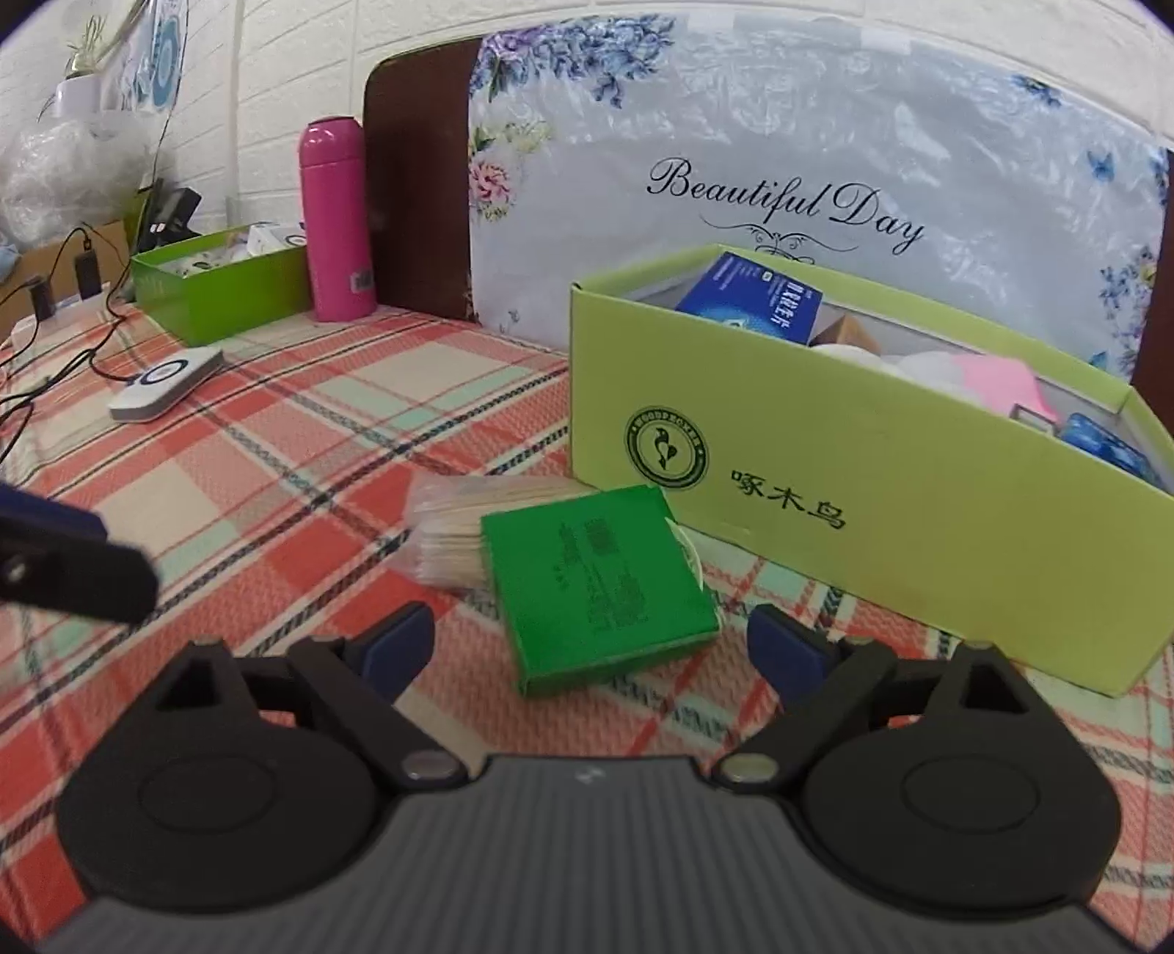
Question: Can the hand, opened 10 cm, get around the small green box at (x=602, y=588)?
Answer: yes

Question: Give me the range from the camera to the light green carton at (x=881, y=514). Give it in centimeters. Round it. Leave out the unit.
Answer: 17

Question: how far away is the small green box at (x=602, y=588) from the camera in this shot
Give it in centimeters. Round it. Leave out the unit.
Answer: 16

